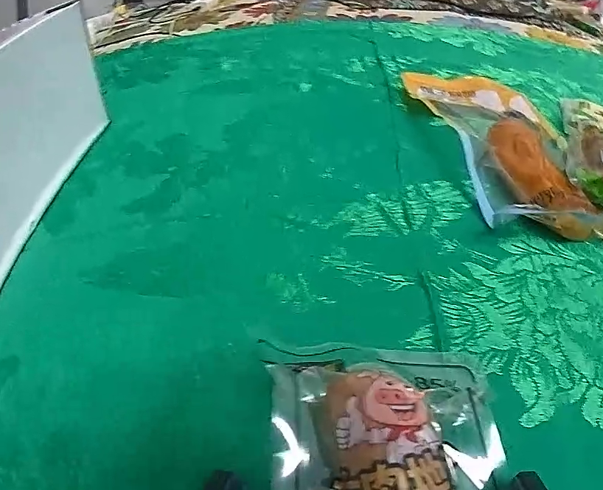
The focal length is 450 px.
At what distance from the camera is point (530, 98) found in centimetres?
30.1

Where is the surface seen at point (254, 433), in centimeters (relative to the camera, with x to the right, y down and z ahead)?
(-1.5, 5.5, 12.8)

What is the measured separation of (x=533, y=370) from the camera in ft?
0.443

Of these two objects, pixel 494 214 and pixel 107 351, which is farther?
pixel 494 214

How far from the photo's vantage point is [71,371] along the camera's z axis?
15.2cm

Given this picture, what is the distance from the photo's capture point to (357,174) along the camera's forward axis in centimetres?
22.4

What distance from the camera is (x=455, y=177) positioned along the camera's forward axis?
0.219 metres

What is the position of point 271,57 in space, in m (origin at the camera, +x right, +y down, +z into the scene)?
(-0.030, -0.165, 0.373)

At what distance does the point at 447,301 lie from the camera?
6.30 inches

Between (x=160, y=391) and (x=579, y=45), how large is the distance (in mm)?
931

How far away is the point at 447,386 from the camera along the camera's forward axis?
120 millimetres

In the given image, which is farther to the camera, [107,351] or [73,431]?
[107,351]

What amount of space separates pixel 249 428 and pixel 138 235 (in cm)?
11.4

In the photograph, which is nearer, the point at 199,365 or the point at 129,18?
the point at 199,365

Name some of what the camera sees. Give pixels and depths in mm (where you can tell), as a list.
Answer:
- orange-and-clear snack pouch (514, 149)
- pig cartoon (392, 404): 99 mm
- green brocade bedspread (234, 238): 195 mm

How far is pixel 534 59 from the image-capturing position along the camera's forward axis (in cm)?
38.0

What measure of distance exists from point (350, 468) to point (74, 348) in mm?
122

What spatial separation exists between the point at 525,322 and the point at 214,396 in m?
0.112
